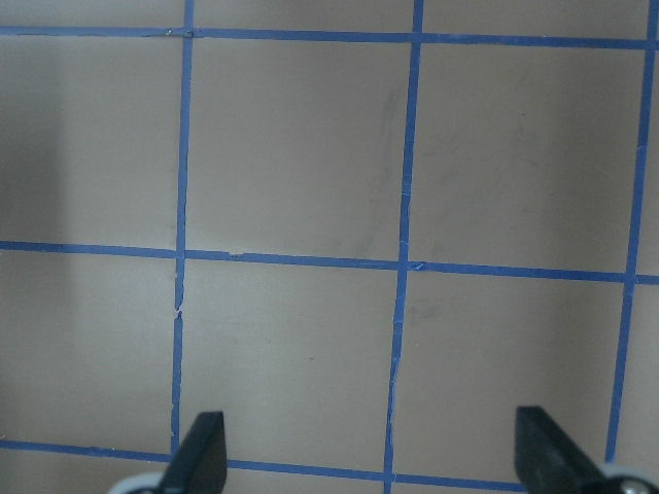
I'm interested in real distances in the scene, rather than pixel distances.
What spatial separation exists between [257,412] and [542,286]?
0.340 metres

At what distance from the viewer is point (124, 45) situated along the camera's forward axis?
517 mm

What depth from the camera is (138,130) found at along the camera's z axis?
0.523m

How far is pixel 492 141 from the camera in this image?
1.640 ft

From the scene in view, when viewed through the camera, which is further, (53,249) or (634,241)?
(53,249)

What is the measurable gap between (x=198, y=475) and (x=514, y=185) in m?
0.462

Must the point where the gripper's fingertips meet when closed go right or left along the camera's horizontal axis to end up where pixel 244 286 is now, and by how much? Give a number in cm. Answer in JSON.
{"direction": "left", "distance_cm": 10.8}

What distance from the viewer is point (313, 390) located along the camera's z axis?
53.3 centimetres

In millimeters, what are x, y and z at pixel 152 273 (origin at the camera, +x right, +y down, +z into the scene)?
(-198, 28, 533)

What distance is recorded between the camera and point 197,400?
54.2cm

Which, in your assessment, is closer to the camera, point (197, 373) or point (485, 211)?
point (485, 211)

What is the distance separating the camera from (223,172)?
521 millimetres

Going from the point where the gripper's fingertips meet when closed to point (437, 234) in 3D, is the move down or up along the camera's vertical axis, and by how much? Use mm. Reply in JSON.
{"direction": "up", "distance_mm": 73}

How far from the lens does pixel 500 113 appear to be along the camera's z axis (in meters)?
0.497

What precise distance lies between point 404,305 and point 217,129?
0.911 ft

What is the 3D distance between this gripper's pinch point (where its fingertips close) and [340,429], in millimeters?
401

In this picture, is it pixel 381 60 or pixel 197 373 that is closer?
pixel 381 60

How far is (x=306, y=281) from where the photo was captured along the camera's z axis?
0.524 meters

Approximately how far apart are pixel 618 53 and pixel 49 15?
0.603 metres

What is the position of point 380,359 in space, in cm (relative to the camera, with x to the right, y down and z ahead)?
(5.4, 12.2, 52.6)

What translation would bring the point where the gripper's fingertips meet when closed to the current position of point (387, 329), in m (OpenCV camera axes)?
(0.050, 0.031, 0.362)

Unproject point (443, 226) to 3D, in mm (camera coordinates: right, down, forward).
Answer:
(120, -23, 510)

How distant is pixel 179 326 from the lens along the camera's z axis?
53.7 centimetres

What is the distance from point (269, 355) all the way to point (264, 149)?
0.744 feet
